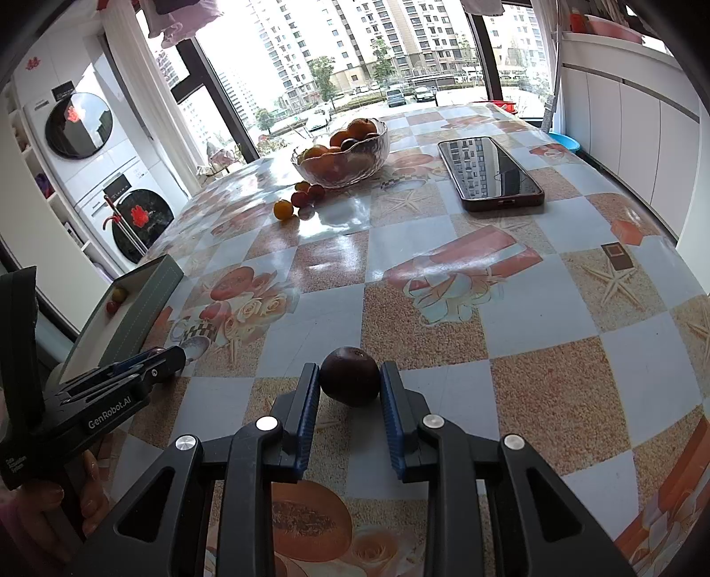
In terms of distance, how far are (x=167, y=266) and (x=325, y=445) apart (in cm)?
28.6

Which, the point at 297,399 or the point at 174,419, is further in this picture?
the point at 174,419

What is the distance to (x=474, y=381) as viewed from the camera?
11.3 cm

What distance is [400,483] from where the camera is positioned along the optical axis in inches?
3.70

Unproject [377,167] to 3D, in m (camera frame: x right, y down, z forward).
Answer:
(0.035, -0.157, 0.289)

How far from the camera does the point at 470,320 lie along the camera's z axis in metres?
0.134

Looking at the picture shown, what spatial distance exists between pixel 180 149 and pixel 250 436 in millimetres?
2047

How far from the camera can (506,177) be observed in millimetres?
194

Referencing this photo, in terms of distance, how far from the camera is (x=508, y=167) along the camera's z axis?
0.204 m

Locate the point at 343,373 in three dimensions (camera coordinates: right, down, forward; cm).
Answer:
(-0.2, 2.9, 11.2)

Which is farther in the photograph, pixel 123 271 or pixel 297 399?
pixel 123 271

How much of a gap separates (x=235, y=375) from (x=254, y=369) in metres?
0.015

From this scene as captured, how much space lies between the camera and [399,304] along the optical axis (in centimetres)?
15.8

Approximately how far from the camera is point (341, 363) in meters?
0.114

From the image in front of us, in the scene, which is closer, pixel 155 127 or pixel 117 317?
pixel 117 317

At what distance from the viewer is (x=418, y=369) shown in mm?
127

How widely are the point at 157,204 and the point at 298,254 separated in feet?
5.655
